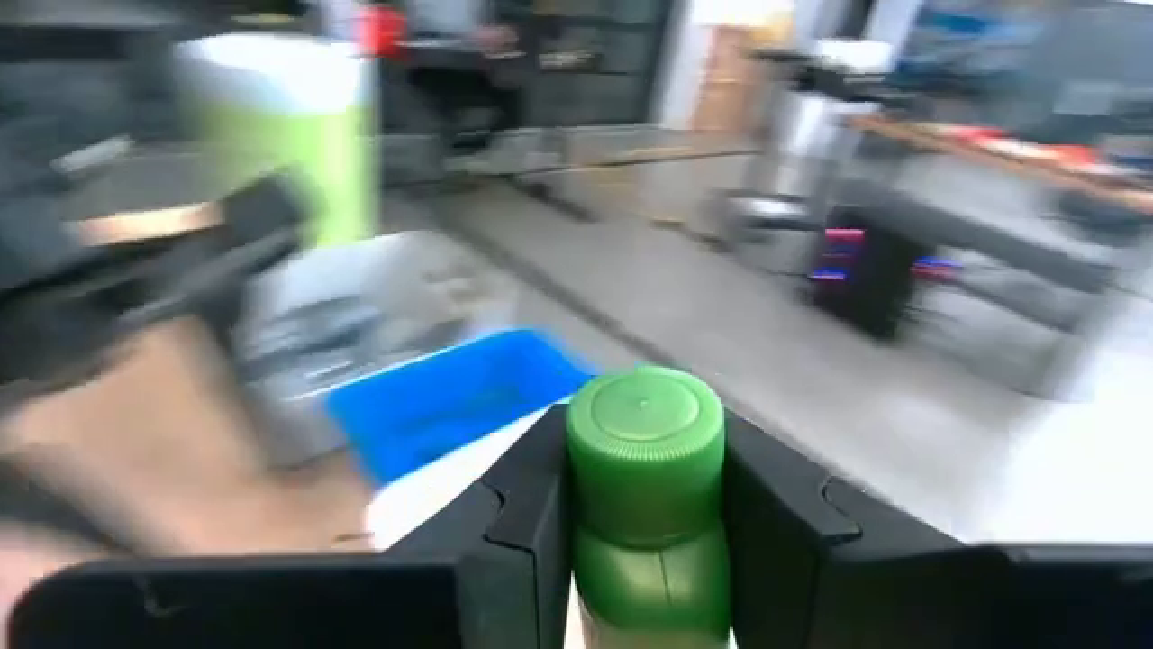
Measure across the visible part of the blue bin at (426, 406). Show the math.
Actual size ≈ 15.2 cm
Edges: (350, 441), (551, 344)
Size in pixels = √((551 - 350)² + (441 - 344)²) = 223 px
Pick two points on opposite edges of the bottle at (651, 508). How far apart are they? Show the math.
Actual size ≈ 2.0 cm
Edges: (577, 511), (720, 506)
Size in pixels = √((720 - 577)² + (511 - 506)²) = 143 px
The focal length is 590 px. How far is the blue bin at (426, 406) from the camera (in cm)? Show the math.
Distance = focal length · actual size / size in pixels = 590 · 15.2 / 223 = 40.2 cm
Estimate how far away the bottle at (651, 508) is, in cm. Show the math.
Distance = focal length · actual size / size in pixels = 590 · 2.0 / 143 = 8.3 cm
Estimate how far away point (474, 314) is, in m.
0.460
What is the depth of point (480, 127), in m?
2.995
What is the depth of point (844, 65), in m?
2.803
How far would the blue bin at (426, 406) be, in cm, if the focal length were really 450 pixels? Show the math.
Distance = focal length · actual size / size in pixels = 450 · 15.2 / 223 = 30.7 cm
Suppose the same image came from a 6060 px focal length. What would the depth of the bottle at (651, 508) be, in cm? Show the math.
Distance = focal length · actual size / size in pixels = 6060 · 2.0 / 143 = 84.8 cm
